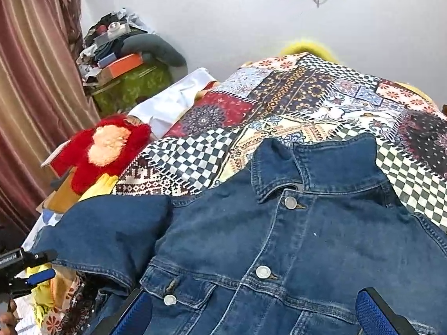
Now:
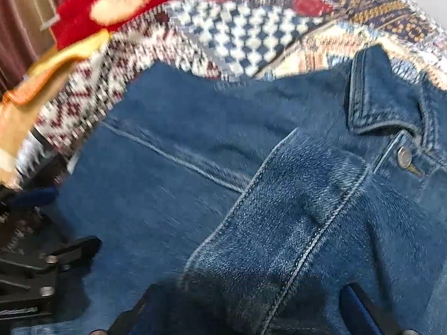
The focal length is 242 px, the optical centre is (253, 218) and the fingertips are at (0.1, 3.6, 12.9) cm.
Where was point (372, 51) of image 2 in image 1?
[261, 147]
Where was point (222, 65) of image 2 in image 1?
[188, 186]
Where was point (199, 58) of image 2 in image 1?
[174, 185]
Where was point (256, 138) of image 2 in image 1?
[203, 233]
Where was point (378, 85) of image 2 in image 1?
[266, 168]
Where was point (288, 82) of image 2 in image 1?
[223, 187]
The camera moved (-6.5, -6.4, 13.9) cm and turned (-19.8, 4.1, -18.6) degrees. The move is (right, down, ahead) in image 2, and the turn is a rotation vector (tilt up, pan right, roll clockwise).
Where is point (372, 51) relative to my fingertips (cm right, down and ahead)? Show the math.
Same point in image 1: (261, 147)
Lens distortion: too large to triangulate
Depth by eye ≈ 15.8 cm
Right of the camera ≈ 10.6 cm
Down from the camera ≈ -15.0 cm
From the fingertips = (right, down, depth) - fingertips = (10.6, -15.0, 15.8) - (0.1, 3.6, 12.9) = (10.5, -18.6, 2.9) cm
Between the fingers? no
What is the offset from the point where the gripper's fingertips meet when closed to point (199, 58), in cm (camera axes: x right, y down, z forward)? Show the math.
Same point in image 1: (174, 185)
Lens distortion: too large to triangulate
Depth by eye ≈ 23.3 cm
Right of the camera ≈ -6.4 cm
Down from the camera ≈ -18.8 cm
From the fingertips = (right, down, depth) - fingertips = (-6.4, -18.8, 23.3) - (0.1, 3.6, 12.9) = (-6.5, -22.4, 10.4) cm
Between the fingers? no
